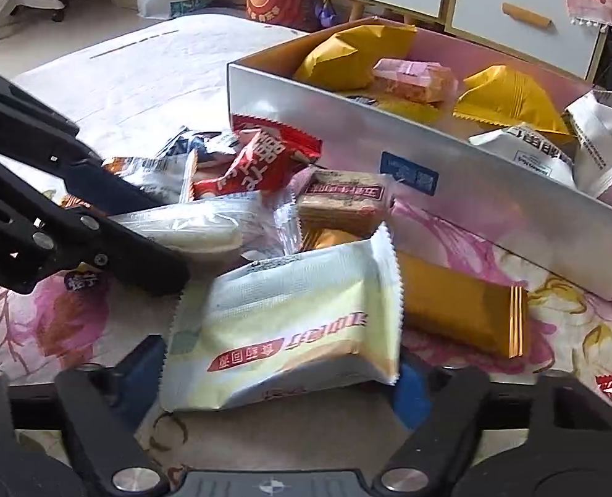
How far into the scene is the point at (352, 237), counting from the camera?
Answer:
197 millimeters
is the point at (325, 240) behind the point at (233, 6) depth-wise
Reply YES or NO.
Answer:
NO
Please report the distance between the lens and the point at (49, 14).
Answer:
1691 millimeters
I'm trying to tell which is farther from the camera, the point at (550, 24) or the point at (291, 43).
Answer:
The point at (550, 24)
